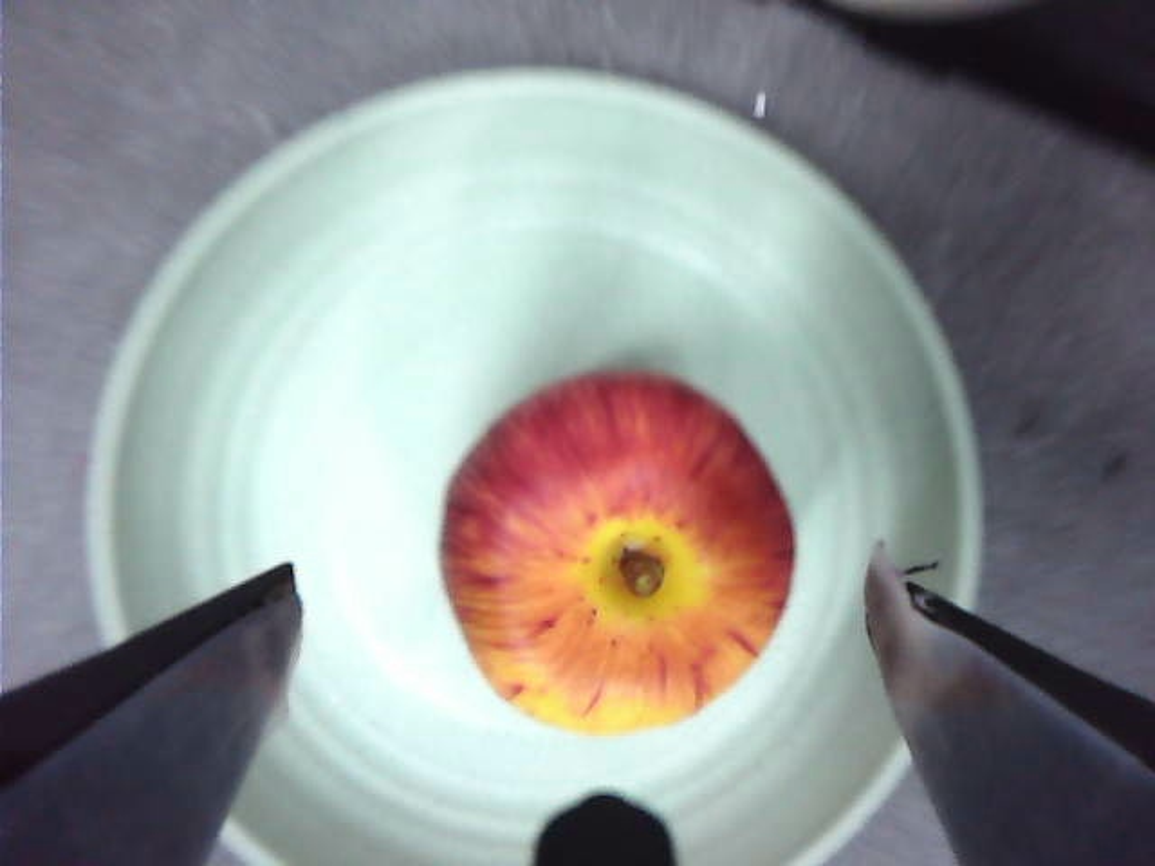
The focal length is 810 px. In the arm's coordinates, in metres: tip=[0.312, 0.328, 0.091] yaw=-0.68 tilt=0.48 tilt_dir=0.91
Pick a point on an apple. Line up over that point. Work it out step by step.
Apple: at (621, 551)
Spot straight below the gripper: (591, 583)
Error right in the image ≈ 0.006 m
Error up in the image ≈ 0.006 m
Image right, in the arm's axes = (cos(yaw), sin(yaw)) = (cos(-0.68), sin(-0.68)) = (0.778, -0.629)
Image up, in the arm's axes = (-sin(yaw), cos(yaw)) = (0.629, 0.778)
Move = error right × image right + error up × image up = 0.006 × (0.778, -0.629) + 0.006 × (0.629, 0.778) = (0.008, 0.001) m
Target = tip + move = (0.312, 0.328) + (0.008, 0.001) = (0.320, 0.329) m
Distance to move = √(0.008² + 0.001²) = 0.008 m
Lined up to begin with (within 0.02 m)? 0.008 < 0.02, so yes
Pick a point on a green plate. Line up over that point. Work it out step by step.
Green plate: at (361, 325)
Spot straight below the gripper: (591, 583)
Error right in the image ≈ -0.060 m
Error up in the image ≈ 0.060 m
Image right, in the arm's axes = (cos(yaw), sin(yaw)) = (cos(-0.68), sin(-0.68)) = (0.778, -0.629)
Image up, in the arm's axes = (-sin(yaw), cos(yaw)) = (0.629, 0.778)
Move = error right × image right + error up × image up = -0.060 × (0.778, -0.629) + 0.060 × (0.629, 0.778) = (-0.009, 0.084) m
Target = tip + move = (0.312, 0.328) + (-0.009, 0.084) = (0.303, 0.412) m
Distance to move = √((-0.009)² + 0.084²) = 0.084 m
Lined up to begin with (within 0.02 m)? 0.084 ≥ 0.02, so no
